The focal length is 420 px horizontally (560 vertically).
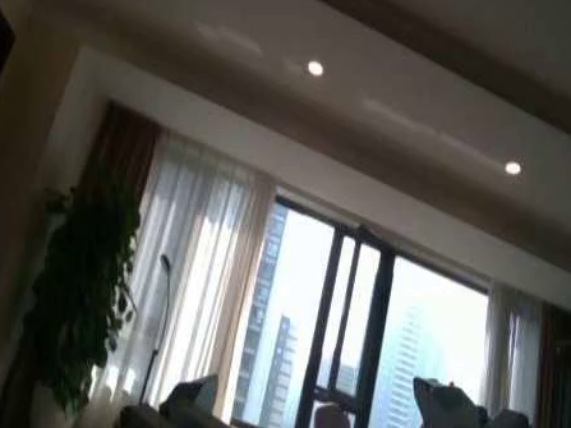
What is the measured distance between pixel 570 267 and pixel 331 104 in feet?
8.018

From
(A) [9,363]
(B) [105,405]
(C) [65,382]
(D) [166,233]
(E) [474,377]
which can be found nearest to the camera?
(C) [65,382]

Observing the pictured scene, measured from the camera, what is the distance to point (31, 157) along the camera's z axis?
2.890 m

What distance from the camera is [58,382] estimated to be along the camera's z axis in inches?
108.88

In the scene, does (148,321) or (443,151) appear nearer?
(443,151)

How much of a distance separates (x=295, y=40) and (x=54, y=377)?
7.568 ft

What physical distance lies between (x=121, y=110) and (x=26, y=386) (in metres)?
1.946

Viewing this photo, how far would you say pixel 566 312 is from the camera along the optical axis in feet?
15.035

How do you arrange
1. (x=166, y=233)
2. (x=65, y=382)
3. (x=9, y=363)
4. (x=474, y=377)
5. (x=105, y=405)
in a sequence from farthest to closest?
1. (x=474, y=377)
2. (x=166, y=233)
3. (x=105, y=405)
4. (x=9, y=363)
5. (x=65, y=382)

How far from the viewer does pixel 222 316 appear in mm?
3898

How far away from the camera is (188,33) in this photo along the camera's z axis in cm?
299.4

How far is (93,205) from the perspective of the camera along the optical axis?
3.100 m

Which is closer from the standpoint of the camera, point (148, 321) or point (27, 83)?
point (27, 83)

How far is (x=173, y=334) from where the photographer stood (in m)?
3.763

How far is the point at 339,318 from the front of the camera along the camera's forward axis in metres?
4.270

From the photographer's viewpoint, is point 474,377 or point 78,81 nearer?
point 78,81

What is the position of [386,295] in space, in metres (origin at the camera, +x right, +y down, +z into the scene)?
(1.092, 0.663, 4.439)

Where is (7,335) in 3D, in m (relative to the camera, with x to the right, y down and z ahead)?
(-1.964, 0.644, 2.938)

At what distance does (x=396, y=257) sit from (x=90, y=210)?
3.060 meters

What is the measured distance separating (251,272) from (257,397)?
92.0 cm

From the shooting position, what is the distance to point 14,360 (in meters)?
3.160

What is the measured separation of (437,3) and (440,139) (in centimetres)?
91.3

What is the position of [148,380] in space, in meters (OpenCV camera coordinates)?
(-1.199, 1.096, 3.622)
